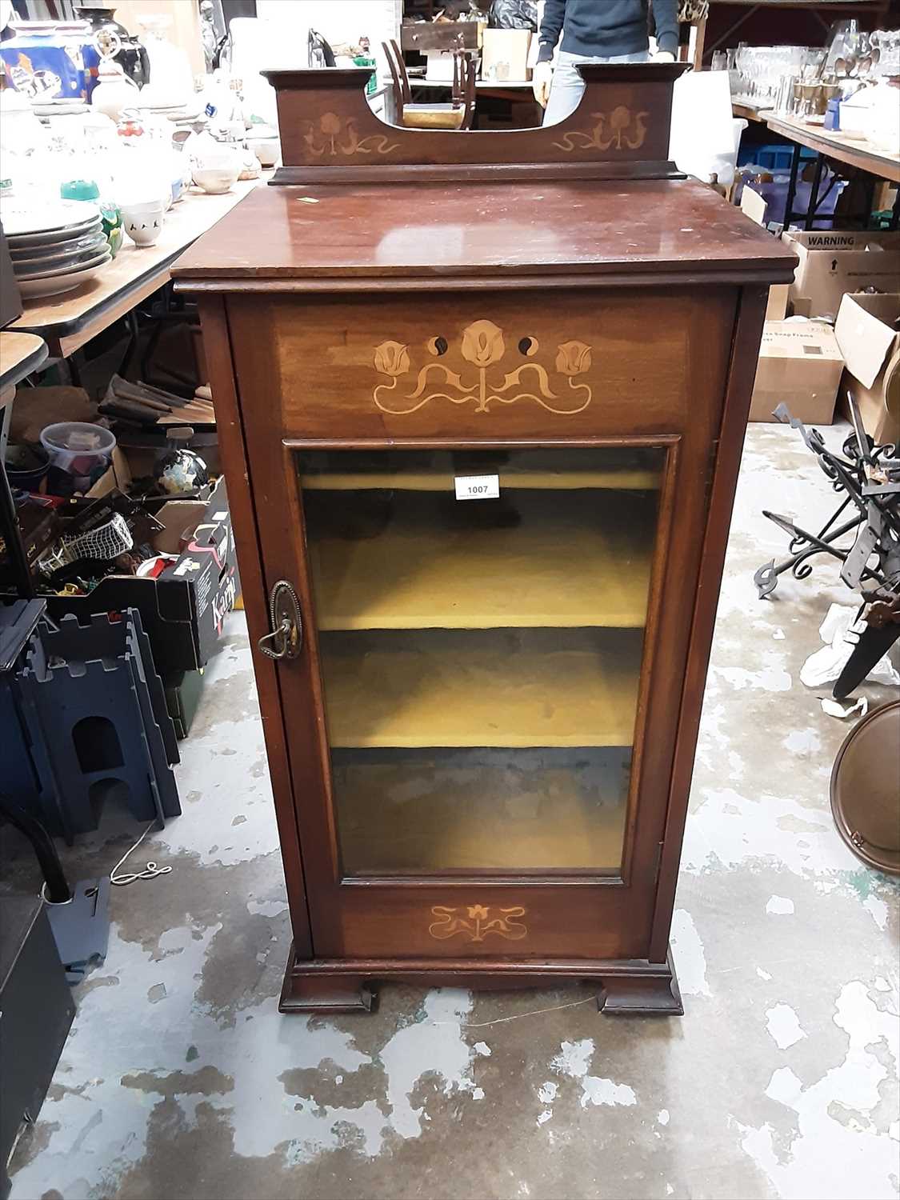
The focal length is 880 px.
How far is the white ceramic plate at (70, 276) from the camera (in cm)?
130.6
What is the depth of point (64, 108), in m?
2.074
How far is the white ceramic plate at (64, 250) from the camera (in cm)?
127.5
